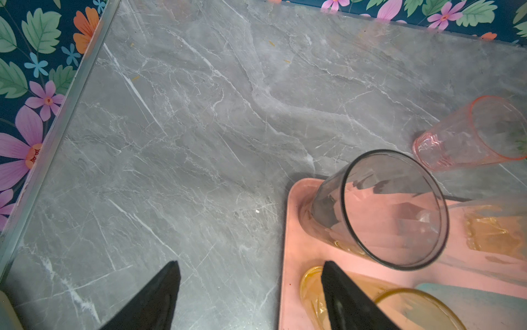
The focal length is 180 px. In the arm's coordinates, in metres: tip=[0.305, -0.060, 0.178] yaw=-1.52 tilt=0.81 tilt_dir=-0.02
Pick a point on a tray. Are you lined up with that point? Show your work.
Tray: pixel (296, 257)
Going straight down, the gripper lands at: (241, 251)
Error right in the image ≈ 0.076 m
Error up in the image ≈ -0.008 m
Image right, in the arm's axes = (cos(yaw), sin(yaw)) = (cos(-1.52), sin(-1.52)) = (0.051, -0.999)
Image up, in the arm's axes = (-sin(yaw), cos(yaw)) = (0.999, 0.051)
Move = error right × image right + error up × image up = 0.076 × (0.051, -0.999) + (-0.008) × (0.999, 0.051) = (-0.004, -0.076) m
Target = tip + move = (0.305, -0.060) + (-0.004, -0.076) = (0.301, -0.136) m
Distance to move = √((-0.004)² + (-0.076)²) = 0.076 m
Lined up (within 0.02 m)? 0.076 ≥ 0.02, so no
